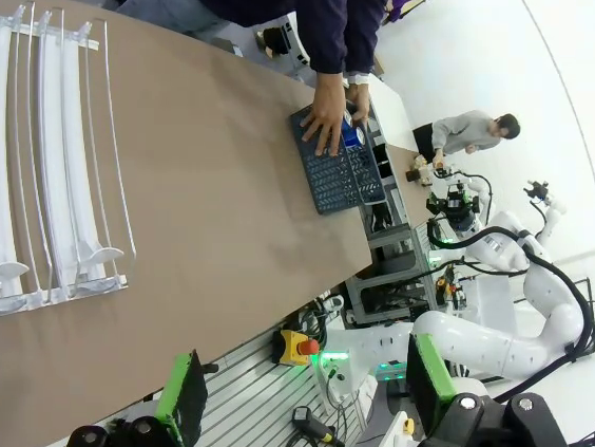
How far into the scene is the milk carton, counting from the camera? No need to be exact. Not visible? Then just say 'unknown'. unknown
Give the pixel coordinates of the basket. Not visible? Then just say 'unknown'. (331, 184)
